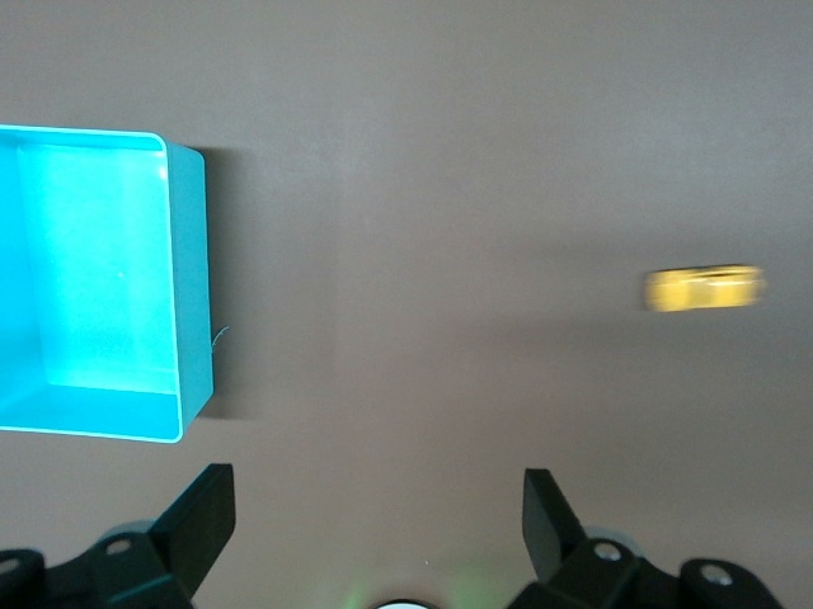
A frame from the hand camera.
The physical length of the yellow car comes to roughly 13.5 cm.
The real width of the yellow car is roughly 4.6 cm.
